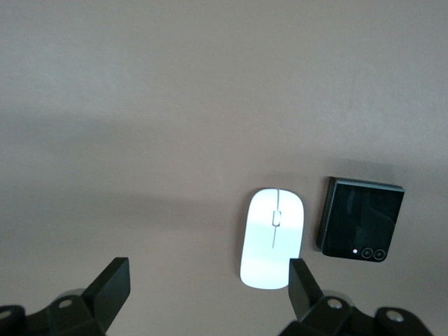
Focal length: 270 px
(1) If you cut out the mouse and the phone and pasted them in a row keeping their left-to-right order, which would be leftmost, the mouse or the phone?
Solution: the mouse
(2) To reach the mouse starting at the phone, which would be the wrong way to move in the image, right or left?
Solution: right
